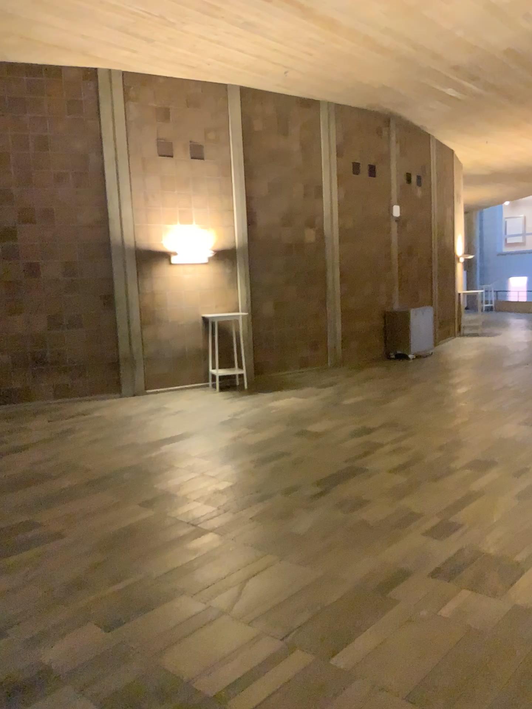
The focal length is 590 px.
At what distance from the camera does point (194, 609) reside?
2.88 metres

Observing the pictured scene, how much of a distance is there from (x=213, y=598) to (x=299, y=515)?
3.68 ft

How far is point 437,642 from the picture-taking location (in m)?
2.54

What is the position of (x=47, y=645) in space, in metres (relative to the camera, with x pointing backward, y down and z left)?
(-2.64, 1.33, 0.97)

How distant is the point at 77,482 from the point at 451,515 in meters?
2.96

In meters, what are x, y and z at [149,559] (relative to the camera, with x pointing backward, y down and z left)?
(-3.45, 1.24, 0.67)

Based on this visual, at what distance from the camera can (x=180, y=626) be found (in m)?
2.75

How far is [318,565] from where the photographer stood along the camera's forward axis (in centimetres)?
328

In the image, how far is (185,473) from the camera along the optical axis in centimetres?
497

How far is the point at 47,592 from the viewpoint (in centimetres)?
311

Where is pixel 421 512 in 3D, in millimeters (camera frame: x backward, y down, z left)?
(-3939, 1102, -1040)

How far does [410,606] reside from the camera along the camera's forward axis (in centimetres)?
283

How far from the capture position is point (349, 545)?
3.50 m

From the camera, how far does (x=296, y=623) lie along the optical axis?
272 cm
